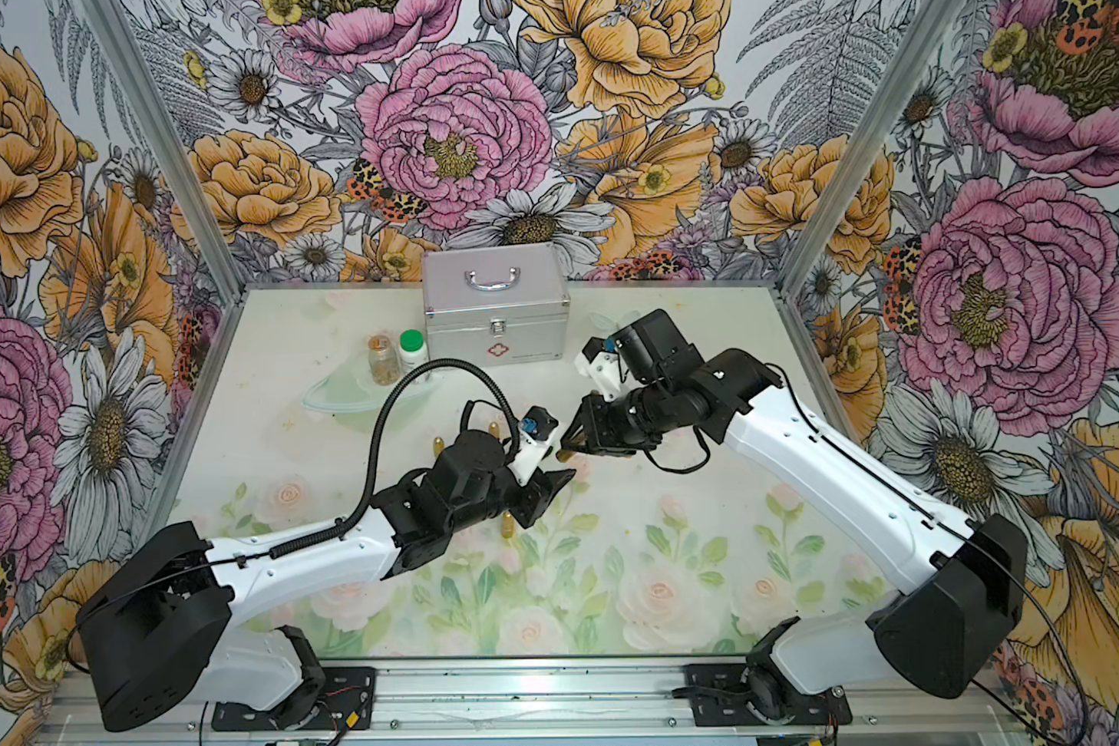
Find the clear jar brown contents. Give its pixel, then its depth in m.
(382, 361), 1.038 m
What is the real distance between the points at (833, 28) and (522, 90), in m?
0.478
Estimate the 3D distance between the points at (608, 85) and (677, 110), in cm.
13.0
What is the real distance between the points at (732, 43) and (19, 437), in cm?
112.7
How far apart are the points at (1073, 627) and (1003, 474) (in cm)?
17.9
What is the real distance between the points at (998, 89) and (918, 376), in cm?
41.3
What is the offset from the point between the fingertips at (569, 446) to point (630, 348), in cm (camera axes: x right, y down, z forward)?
4.6, -13.2, -14.1
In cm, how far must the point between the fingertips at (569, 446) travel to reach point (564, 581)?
22.9
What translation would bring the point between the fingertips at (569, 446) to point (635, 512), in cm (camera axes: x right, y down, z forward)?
12.4, 13.2, 14.9
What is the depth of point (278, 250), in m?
1.216
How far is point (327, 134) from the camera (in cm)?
101.1
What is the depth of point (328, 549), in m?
0.527
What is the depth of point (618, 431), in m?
0.675
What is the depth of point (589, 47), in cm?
90.5
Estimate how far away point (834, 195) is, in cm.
108.8
